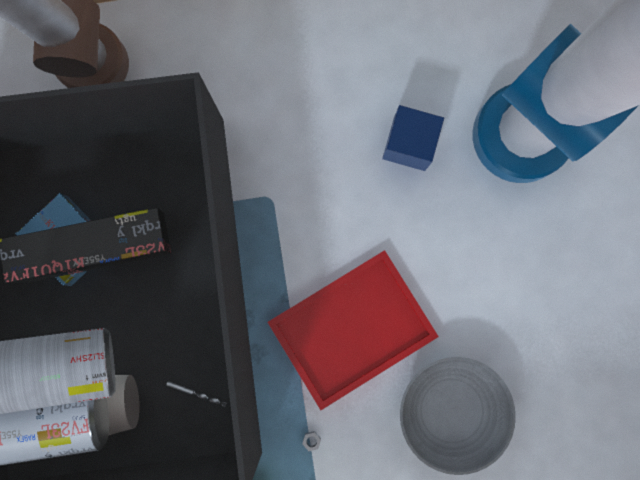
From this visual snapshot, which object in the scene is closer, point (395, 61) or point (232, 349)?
point (232, 349)

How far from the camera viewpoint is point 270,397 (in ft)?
2.57

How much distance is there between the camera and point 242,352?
0.71 meters

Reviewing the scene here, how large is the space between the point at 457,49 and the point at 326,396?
45.2 cm

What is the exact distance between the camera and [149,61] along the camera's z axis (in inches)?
32.35

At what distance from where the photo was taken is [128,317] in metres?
0.79

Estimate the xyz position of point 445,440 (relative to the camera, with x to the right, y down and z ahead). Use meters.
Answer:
(0.146, 0.234, 0.777)

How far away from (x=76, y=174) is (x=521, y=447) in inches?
24.43

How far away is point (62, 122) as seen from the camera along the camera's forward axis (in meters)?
0.73

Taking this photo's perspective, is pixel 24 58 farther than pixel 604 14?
Yes

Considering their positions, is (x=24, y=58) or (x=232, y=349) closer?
(x=232, y=349)

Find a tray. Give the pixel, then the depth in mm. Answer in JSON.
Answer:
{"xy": [352, 330], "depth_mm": 788}

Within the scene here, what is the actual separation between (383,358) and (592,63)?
44.5 centimetres

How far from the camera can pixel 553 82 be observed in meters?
0.56

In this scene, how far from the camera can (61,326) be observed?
787 millimetres

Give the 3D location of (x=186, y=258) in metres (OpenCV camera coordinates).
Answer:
(-0.159, 0.022, 0.795)

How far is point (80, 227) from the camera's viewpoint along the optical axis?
2.407 ft

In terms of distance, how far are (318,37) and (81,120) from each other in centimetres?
30.1

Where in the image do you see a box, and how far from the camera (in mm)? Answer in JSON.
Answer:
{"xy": [84, 246], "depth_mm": 731}
